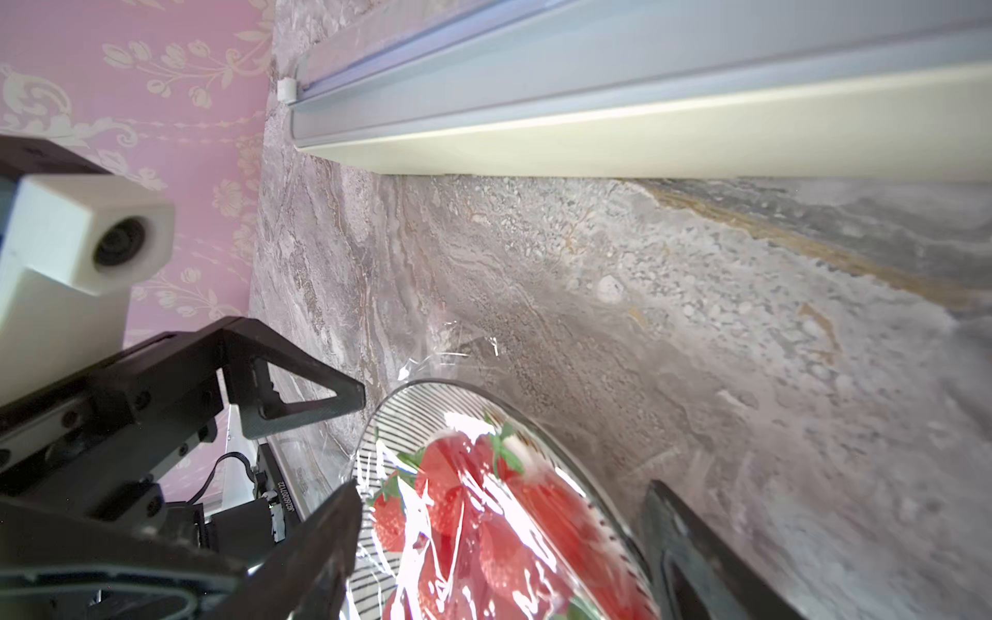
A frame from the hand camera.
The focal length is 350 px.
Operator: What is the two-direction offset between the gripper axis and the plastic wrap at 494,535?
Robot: 0.2 centimetres to the left, 4.2 centimetres down.
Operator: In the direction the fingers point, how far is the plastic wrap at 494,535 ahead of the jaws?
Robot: 1.7 centimetres.
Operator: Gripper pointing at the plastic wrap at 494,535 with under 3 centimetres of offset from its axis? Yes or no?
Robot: No.
